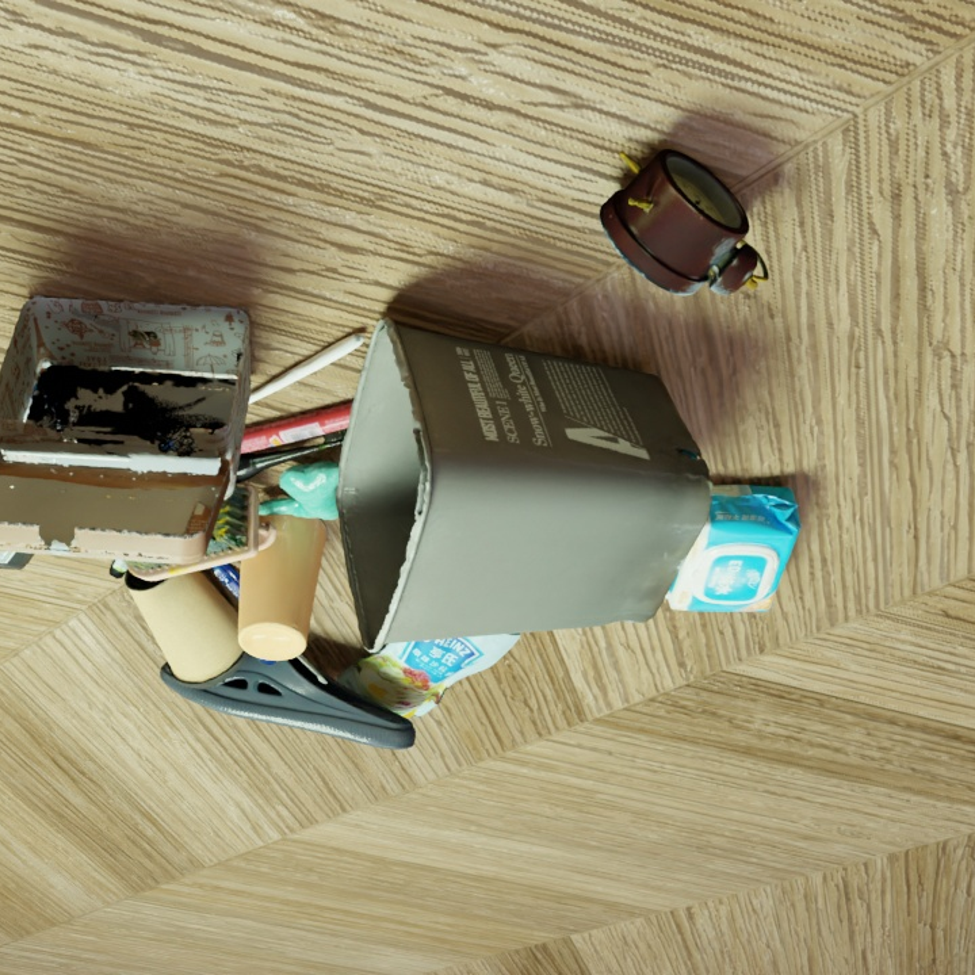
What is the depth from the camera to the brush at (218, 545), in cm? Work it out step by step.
Edge pixels: (130, 576), (257, 485)
Real size parallel to the image plane ≈ 13.5 cm
Size in the image = √((257 - 130)² + (576 - 485)²) = 156 px
Focal length ≈ 1240 px
Distance = focal length · real size / size in the image = 1240 · 13.5 / 156 = 107.3 cm
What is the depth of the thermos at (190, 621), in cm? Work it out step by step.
Edge pixels: (127, 575), (237, 661)
Real size parallel to the image plane ≈ 13.3 cm
Size in the image = √((237 - 127)² + (661 - 575)²) = 140 px
Distance = focal length · real size / size in the image = 1240 · 13.3 / 140 = 117.8 cm
